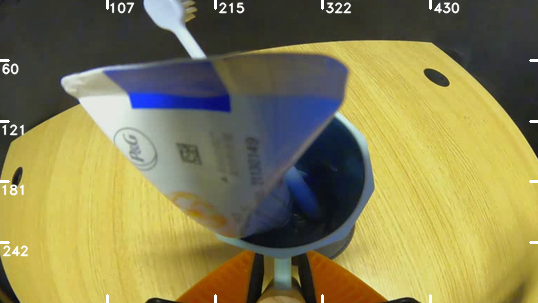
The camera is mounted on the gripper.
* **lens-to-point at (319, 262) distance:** 10 centimeters
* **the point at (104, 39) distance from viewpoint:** 20 centimeters
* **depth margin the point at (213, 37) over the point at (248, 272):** 17 centimeters
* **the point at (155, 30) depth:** 22 centimeters
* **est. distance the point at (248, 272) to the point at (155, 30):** 30 centimeters
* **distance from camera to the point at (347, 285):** 8 centimeters
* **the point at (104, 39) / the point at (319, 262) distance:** 34 centimeters
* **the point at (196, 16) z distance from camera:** 22 centimeters
